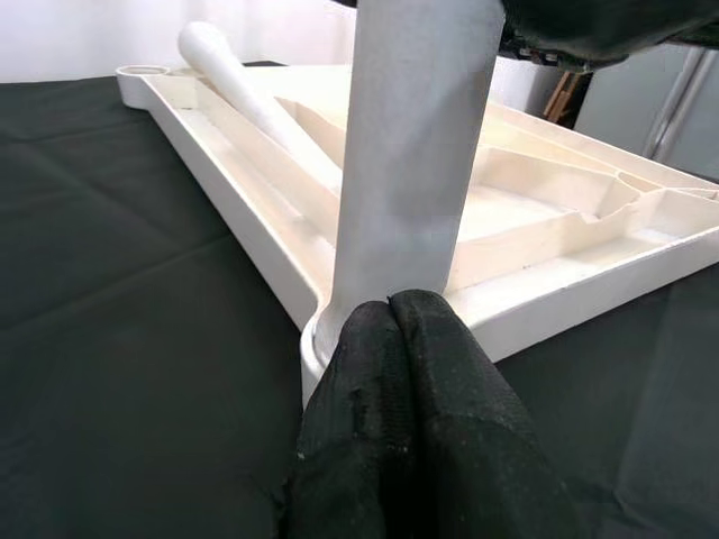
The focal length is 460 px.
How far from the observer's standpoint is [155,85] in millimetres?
379

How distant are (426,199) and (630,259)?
0.15m

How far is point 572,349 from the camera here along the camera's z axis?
0.21 m

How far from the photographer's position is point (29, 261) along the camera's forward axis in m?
0.23

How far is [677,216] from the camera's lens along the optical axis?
0.29 metres

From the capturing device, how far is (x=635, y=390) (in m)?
0.20

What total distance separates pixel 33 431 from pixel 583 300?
0.709 ft

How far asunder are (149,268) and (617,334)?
0.23m

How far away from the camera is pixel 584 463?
163mm

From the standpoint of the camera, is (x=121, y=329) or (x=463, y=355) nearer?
(x=463, y=355)

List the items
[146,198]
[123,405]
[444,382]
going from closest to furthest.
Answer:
[444,382]
[123,405]
[146,198]

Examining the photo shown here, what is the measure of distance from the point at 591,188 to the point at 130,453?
0.30 m

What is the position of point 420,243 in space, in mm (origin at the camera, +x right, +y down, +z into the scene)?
(14, -6, 114)

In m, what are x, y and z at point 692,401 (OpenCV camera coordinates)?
(0.141, 0.057, 0.194)

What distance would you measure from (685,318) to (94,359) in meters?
0.28

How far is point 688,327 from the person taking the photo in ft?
0.77

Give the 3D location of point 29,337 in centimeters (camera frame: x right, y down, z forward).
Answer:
(-13.4, 2.8, 18.3)

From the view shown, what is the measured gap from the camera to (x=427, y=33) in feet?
0.30

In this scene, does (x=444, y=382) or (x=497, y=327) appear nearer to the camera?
(x=444, y=382)

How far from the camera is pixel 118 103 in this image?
44.4 cm

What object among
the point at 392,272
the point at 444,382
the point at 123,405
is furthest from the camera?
the point at 123,405

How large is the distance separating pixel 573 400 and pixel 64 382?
0.20 m

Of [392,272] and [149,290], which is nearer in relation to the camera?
[392,272]
